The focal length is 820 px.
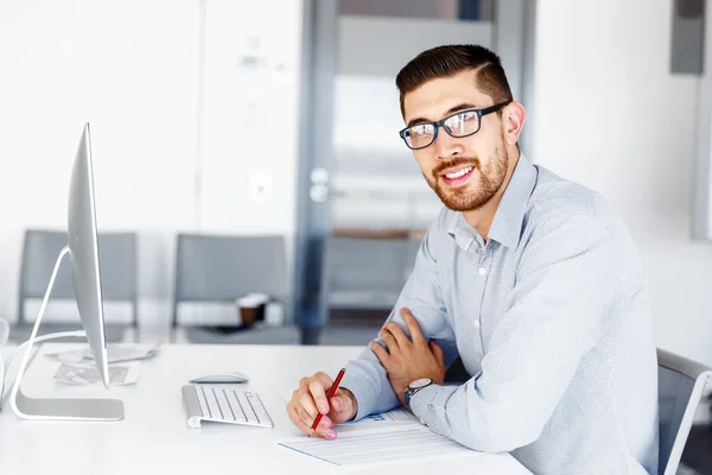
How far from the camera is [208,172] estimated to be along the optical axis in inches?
170

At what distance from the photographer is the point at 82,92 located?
166 inches

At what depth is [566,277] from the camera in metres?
1.40

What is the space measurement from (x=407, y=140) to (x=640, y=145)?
10.8 ft

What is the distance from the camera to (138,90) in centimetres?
426

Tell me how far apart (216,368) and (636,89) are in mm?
3479

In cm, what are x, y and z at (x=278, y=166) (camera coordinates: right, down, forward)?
(-42, -38, 437)

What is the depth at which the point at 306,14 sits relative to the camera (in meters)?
4.36

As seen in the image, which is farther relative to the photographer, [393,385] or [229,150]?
[229,150]

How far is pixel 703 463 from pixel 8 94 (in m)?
3.60

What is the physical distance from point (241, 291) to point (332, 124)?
104cm

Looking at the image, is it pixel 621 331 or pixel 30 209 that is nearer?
pixel 621 331

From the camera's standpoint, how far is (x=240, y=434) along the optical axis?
1391mm

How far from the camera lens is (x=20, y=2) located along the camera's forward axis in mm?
4164

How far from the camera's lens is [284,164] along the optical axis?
4.37 meters

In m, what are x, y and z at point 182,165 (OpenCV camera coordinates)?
(-0.92, -0.38, 4.31)

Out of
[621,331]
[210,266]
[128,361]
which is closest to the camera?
[621,331]

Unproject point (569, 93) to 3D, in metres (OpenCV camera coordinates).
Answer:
(1.19, -0.80, 4.54)

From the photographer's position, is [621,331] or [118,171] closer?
[621,331]

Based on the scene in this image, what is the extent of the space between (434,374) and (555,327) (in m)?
0.38

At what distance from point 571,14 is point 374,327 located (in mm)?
2047

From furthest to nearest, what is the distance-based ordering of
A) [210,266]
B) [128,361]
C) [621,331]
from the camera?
[210,266] > [128,361] > [621,331]

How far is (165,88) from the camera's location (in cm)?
427
